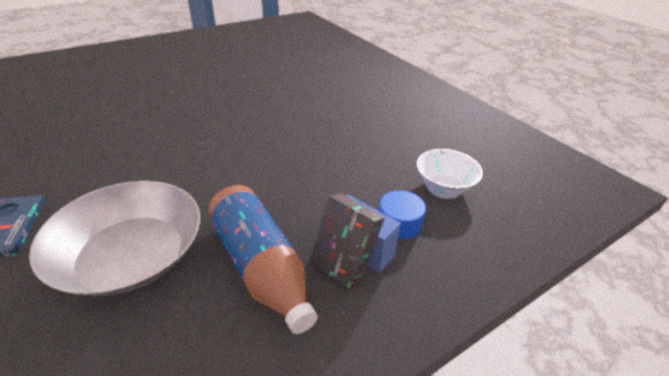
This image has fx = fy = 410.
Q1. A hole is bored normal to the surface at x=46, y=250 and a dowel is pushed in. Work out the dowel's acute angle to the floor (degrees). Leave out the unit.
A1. 34

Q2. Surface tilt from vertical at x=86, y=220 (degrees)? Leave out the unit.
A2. 39

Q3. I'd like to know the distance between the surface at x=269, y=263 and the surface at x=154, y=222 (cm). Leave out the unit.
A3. 21.7

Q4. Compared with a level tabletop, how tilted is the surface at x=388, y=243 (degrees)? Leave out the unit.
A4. 89

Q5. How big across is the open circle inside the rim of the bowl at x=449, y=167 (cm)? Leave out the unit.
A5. 9.4

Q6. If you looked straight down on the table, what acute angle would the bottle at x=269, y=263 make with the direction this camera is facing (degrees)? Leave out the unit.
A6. 33

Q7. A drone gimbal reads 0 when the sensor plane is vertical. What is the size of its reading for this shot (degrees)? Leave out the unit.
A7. 39

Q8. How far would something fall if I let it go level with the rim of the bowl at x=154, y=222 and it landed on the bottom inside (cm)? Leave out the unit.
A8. 4.0

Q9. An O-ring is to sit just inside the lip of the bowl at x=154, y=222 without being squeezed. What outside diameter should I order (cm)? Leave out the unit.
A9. 18.3

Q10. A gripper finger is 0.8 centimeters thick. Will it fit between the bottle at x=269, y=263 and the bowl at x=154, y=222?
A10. Yes.

